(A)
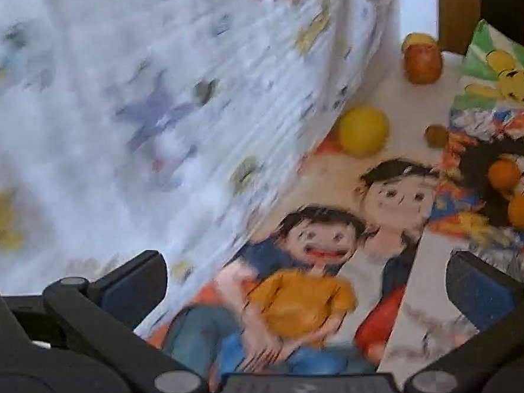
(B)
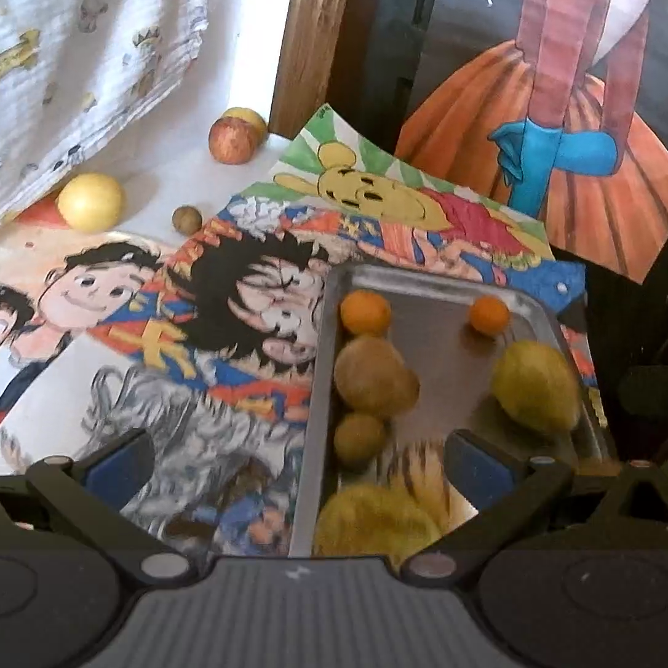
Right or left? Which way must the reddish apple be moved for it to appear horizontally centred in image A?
Left.
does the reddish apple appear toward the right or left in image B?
Left.
